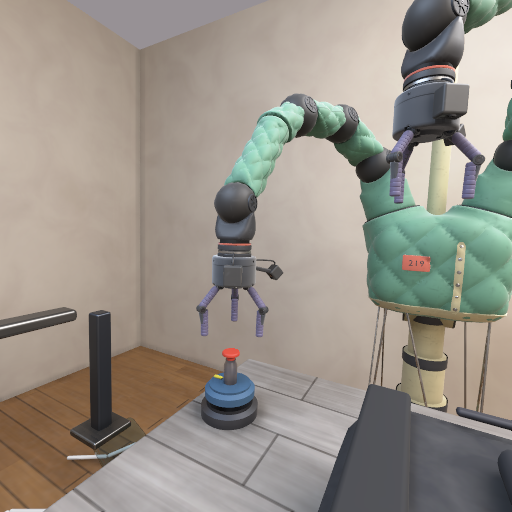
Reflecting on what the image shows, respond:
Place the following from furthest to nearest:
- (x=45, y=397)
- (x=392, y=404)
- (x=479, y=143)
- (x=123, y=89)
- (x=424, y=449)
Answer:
(x=123, y=89) → (x=45, y=397) → (x=479, y=143) → (x=392, y=404) → (x=424, y=449)

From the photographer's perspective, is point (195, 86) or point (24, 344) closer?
point (24, 344)

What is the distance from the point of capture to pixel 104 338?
1.592 ft

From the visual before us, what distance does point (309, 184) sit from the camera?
1845 mm

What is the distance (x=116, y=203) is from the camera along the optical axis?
2.386 m

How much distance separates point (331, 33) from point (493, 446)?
2092mm

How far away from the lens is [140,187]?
2.576 meters

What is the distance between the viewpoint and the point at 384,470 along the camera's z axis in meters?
0.240

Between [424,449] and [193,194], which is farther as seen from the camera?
[193,194]

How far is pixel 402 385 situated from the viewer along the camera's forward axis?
947 mm

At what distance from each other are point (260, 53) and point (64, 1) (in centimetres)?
135.4

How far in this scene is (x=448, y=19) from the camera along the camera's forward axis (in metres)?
0.371

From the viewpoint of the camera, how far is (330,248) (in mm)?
1807

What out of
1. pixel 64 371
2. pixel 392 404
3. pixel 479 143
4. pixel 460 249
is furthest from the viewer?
pixel 64 371

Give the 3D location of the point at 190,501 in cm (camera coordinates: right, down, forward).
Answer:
(-8.5, 32.0, 38.0)

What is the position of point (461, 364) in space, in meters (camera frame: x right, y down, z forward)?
(1.071, 0.566, 1.518)

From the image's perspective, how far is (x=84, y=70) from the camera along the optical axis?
2.089 m

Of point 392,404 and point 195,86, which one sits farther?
point 195,86

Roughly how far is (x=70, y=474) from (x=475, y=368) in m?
1.995

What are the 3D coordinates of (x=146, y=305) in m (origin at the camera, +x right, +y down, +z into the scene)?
(-0.991, 0.448, 2.634)

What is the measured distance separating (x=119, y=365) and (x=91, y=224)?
1125mm

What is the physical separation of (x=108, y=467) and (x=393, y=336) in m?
1.600

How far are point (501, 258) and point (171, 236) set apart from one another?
2.175 meters
